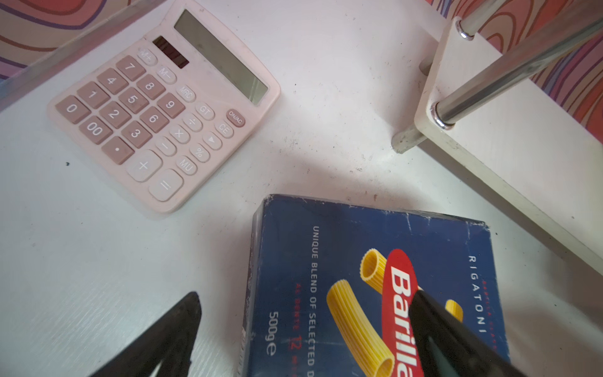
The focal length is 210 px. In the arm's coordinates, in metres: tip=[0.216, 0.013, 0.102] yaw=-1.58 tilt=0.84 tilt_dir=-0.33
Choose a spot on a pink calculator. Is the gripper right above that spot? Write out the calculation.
Pink calculator: pixel (163, 104)
Spot straight below the gripper: (286, 297)
Error right in the image ≈ -0.094 m
Error up in the image ≈ 0.133 m
Image right, in the arm's axes = (cos(yaw), sin(yaw)) = (cos(-1.58), sin(-1.58)) = (-0.009, -1.000)
Image up, in the arm's axes = (-sin(yaw), cos(yaw)) = (1.000, -0.009)
Move = error right × image right + error up × image up = -0.094 × (-0.009, -1.000) + 0.133 × (1.000, -0.009) = (0.134, 0.093) m
Goal = tip + move = (0.216, 0.013) + (0.134, 0.093) = (0.350, 0.106) m
Length of the move = √(0.134² + 0.093²) = 0.163 m
Lined up (within 0.02 m)? 0.163 ≥ 0.02, so no
